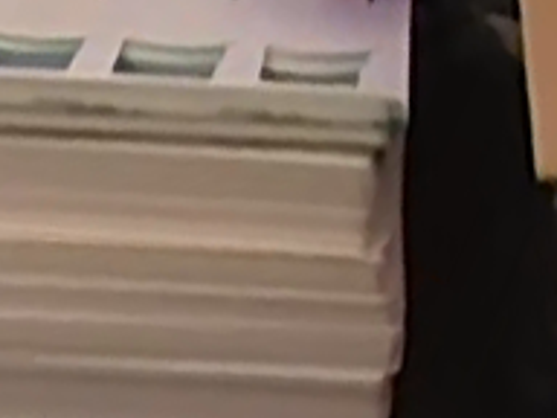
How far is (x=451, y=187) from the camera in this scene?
100.4 cm

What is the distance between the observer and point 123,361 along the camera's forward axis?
26.64 inches

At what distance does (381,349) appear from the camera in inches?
25.87

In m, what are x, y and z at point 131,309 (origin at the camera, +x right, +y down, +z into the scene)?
(-0.058, 0.039, 0.659)

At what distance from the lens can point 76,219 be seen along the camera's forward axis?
0.641 metres

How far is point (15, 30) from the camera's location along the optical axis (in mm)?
751

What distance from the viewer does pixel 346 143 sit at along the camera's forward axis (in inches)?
24.78

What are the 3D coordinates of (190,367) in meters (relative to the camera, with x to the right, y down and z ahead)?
(-0.036, 0.063, 0.674)

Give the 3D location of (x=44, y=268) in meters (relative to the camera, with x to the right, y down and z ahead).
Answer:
(-0.091, 0.023, 0.651)

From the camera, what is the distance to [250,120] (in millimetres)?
629

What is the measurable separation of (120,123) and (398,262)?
4.73 inches

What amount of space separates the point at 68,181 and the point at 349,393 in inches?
5.59

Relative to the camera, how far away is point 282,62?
72.3cm

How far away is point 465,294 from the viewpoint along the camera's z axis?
1.034 metres

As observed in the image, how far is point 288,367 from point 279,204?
76 millimetres

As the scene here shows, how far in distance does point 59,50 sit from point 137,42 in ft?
0.116
